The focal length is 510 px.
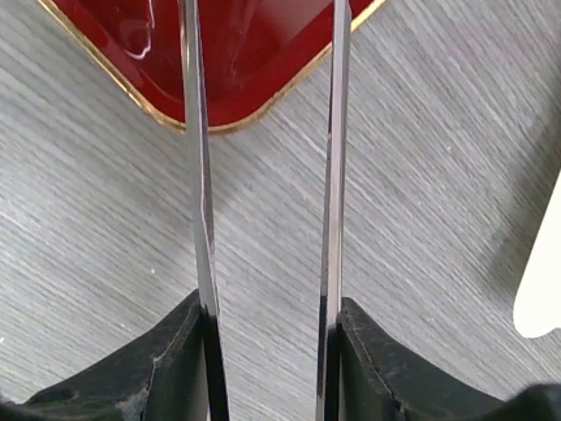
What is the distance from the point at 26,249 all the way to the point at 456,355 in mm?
212

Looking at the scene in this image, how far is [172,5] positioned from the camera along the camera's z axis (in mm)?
177

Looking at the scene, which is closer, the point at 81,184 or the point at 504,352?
the point at 81,184

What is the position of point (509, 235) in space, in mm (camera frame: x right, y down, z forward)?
(115, 13, 254)

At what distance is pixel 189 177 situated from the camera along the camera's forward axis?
0.196 metres

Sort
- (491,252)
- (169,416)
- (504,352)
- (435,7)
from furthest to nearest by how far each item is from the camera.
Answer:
1. (504,352)
2. (491,252)
3. (435,7)
4. (169,416)

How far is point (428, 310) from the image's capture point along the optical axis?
0.251m

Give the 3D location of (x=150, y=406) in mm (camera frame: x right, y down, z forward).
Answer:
(-19, 28, 71)

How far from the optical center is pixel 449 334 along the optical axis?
0.260m

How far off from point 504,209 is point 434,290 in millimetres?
52

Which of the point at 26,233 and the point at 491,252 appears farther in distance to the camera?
the point at 491,252

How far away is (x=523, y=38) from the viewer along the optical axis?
0.227 metres

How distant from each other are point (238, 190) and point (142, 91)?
0.052 m

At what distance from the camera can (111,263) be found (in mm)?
195

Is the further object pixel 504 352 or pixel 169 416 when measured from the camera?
pixel 504 352

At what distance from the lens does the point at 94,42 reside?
170 millimetres

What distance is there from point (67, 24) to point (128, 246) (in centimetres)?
8.0

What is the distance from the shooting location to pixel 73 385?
0.077 metres

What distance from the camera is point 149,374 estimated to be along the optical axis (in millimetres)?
82

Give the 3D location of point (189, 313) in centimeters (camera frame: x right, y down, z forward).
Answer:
(-2.2, 2.4, 11.9)

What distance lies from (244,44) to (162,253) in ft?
0.277

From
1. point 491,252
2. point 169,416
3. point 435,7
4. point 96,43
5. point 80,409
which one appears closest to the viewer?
point 80,409

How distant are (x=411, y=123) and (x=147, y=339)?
0.158m
